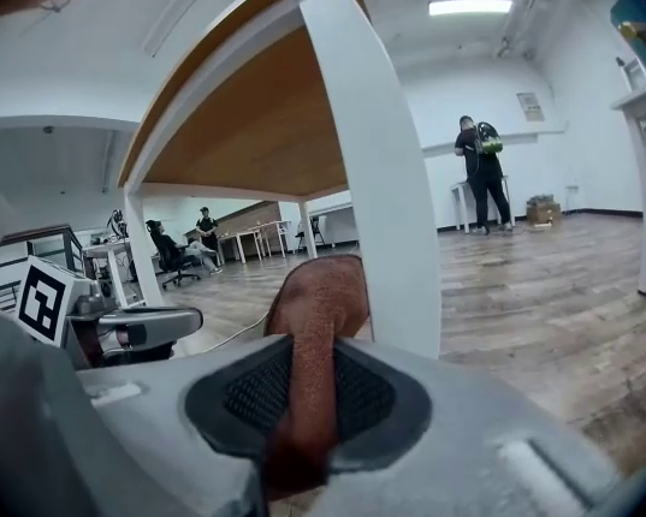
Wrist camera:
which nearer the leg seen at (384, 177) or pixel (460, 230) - The leg seen at (384, 177).
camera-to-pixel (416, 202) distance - 101 millimetres.
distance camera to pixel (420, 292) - 112 millimetres.
